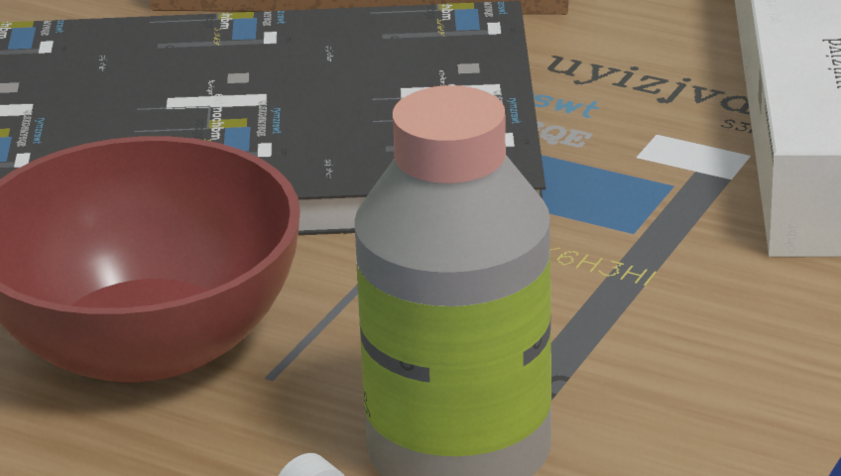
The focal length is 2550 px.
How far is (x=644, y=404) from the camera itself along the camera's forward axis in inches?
29.51

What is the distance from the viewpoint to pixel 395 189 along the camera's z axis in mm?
681

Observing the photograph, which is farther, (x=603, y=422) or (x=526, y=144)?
(x=526, y=144)

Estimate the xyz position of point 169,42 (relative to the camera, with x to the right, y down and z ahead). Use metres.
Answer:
(-0.091, -0.071, 0.923)

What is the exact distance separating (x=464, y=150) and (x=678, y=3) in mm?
319

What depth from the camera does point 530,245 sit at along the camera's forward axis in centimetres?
68.2

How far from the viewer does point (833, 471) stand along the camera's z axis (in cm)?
188.5

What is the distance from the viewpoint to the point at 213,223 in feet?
2.644

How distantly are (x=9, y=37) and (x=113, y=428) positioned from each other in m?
0.232

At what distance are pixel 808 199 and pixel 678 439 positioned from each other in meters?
0.109

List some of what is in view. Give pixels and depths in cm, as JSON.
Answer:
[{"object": "bowl", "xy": [142, 254], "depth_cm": 81.0}]

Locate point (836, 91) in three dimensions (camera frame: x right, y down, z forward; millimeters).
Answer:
(135, -47, 825)

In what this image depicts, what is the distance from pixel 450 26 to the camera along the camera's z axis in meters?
0.926

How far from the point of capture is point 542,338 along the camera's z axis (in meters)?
0.704

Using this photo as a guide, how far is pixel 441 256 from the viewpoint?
26.54 inches

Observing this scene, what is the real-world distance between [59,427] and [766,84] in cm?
25.7

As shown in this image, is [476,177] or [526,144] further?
[526,144]

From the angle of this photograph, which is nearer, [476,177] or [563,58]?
[476,177]
